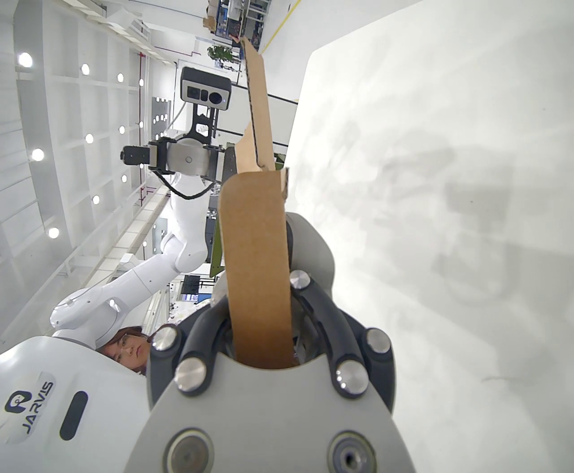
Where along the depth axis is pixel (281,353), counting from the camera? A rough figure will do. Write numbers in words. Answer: Eighty-three millimetres.
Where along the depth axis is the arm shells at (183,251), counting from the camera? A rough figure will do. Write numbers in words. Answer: Five hundred thirty-four millimetres.
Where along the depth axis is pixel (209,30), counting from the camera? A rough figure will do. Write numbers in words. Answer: Four thousand five hundred ninety-one millimetres.
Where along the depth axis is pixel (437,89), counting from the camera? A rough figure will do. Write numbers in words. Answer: Two hundred nine millimetres.
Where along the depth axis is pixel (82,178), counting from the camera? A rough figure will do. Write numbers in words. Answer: Four thousand five hundred thirty-five millimetres.
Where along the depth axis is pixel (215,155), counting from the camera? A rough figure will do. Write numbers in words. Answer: Two hundred ninety-six millimetres.
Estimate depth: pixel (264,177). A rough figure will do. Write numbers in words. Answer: Seventy-seven millimetres.
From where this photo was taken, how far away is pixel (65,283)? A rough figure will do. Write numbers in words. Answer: Four thousand two hundred thirty-four millimetres.
